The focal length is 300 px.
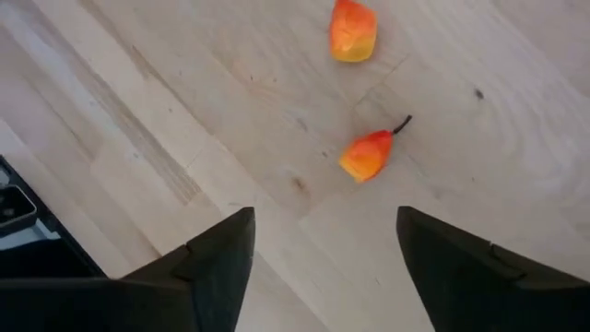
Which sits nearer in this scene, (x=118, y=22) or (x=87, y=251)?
(x=118, y=22)

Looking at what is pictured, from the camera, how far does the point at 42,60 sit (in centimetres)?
28.5

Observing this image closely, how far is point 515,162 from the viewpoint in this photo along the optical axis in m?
0.174

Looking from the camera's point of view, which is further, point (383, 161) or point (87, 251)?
point (87, 251)

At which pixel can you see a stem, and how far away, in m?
(402, 124), 0.188 m

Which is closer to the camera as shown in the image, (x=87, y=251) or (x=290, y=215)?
(x=290, y=215)

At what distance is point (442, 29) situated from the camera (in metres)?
0.171

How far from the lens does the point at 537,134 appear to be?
6.57 inches

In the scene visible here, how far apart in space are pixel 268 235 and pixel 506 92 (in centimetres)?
19.1

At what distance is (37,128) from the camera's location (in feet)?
1.027

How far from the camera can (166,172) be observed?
270mm

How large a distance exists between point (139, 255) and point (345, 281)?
0.217 meters

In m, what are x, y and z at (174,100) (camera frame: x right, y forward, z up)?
(-0.101, 0.246, 0.056)

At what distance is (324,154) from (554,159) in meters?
0.135

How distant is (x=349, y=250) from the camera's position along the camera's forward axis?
226 millimetres

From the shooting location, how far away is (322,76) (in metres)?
0.201

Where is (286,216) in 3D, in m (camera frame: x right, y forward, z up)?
(-0.008, 0.238, -0.039)

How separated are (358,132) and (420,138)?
0.040 metres
